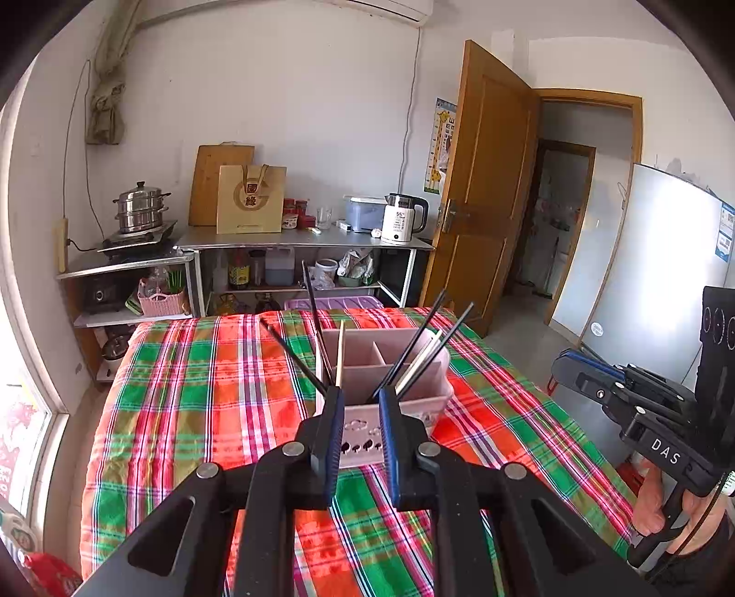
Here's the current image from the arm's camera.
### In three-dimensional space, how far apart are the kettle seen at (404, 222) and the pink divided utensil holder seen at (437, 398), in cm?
110.2 centimetres

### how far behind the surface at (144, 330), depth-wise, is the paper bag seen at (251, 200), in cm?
64.9 centimetres

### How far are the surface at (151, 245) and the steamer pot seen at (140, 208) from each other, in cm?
20.9 centimetres

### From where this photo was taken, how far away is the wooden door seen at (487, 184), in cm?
134.9 centimetres

